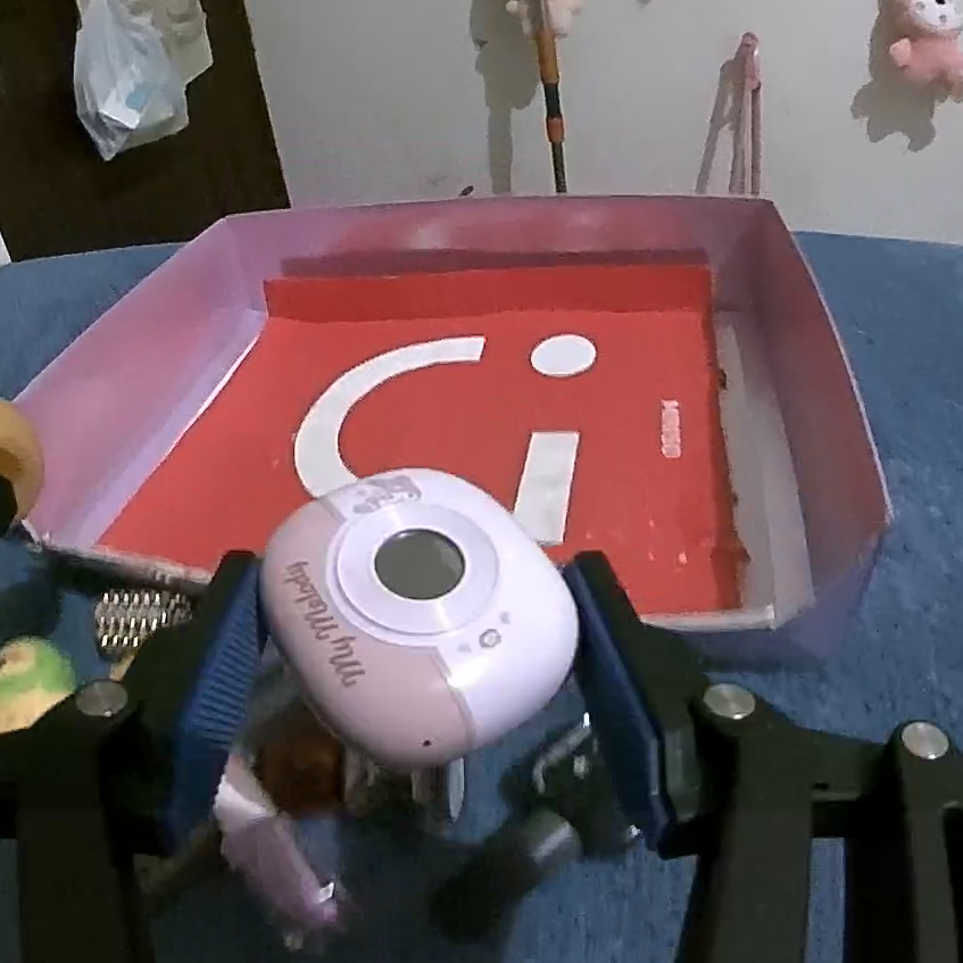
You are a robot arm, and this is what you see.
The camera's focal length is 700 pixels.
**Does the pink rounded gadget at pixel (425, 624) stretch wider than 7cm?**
nope

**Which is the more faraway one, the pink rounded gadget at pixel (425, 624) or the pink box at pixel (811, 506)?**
It would be the pink box.

